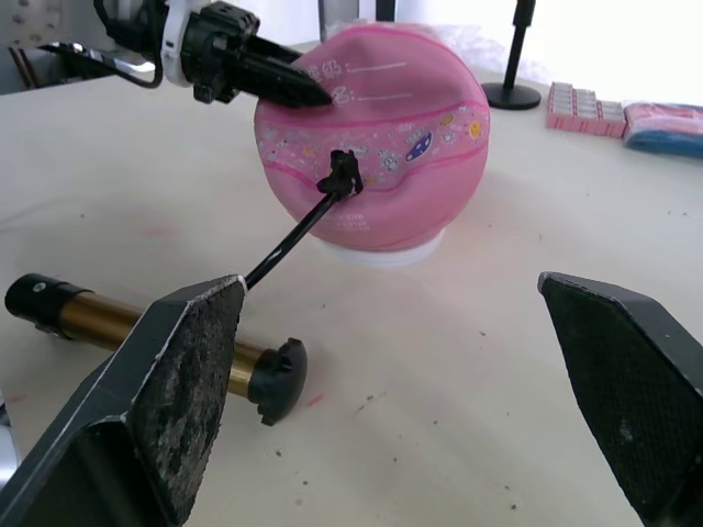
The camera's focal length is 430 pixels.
Q1. Could you work out the distance between the point at (187, 345) and the point at (408, 506) in cm?
A1. 18.0 cm

Q2. Which has the larger distance to the camera, the point at (392, 236) or the point at (187, 345)?
A2. The point at (392, 236)

Q3. Estimate how far from the lens the point at (320, 400) is. I need it in cm.
A3. 25.4 cm

Q4. At what distance from the camera does the point at (293, 74) appear in cm?
A4. 31.1 cm

Q5. Estimate the distance from the camera to the point at (247, 57). I need it in cm.
A5. 30.7 cm

Q6. Estimate, in the real 3D scene, the distance from the point at (320, 400) to the point at (293, 74). I need it in cm.
A6. 22.7 cm

